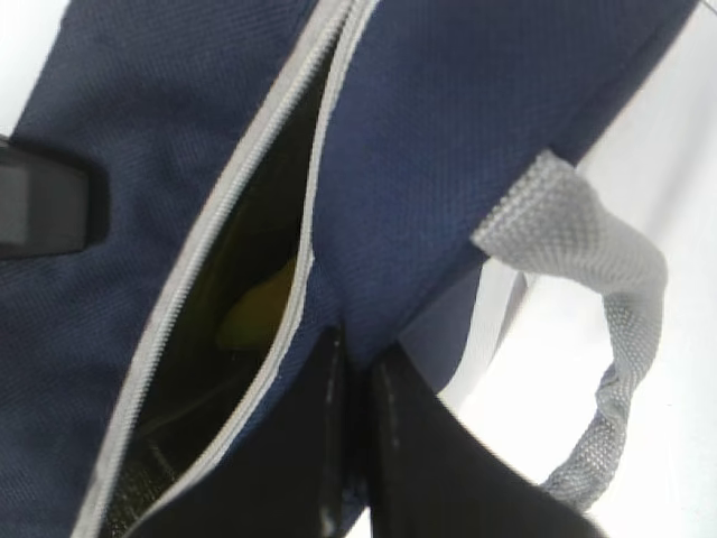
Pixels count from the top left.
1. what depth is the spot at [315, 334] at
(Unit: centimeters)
approximately 12.5 cm
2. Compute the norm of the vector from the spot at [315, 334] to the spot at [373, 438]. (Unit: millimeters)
approximately 39 mm
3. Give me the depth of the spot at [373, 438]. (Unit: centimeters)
approximately 9.0 cm
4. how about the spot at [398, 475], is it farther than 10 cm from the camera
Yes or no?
no
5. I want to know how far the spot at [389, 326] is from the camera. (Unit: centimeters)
approximately 10.7 cm
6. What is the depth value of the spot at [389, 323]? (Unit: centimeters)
approximately 10.7 cm
